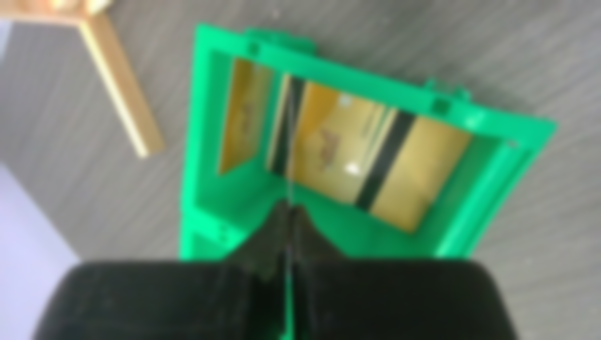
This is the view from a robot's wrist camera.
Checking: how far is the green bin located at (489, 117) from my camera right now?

The camera sees the green bin located at (489, 117) at a depth of 0.121 m.

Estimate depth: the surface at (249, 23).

The depth of the surface at (249, 23) is 0.225 m.

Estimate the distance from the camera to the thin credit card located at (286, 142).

The thin credit card located at (286, 142) appears at a camera distance of 0.241 m.

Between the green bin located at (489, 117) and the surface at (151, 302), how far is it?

Between the surface at (151, 302) and the green bin located at (489, 117), the distance is 0.133 m.

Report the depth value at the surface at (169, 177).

The estimated depth of the surface at (169, 177) from the camera is 0.318 m.

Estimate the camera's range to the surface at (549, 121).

Measured from the camera, the surface at (549, 121) is 0.144 m away.

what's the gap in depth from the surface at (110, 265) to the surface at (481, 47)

Compared with the surface at (110, 265), the surface at (481, 47) is farther from the lens by 0.140 m.

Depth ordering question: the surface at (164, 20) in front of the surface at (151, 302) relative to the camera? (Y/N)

N

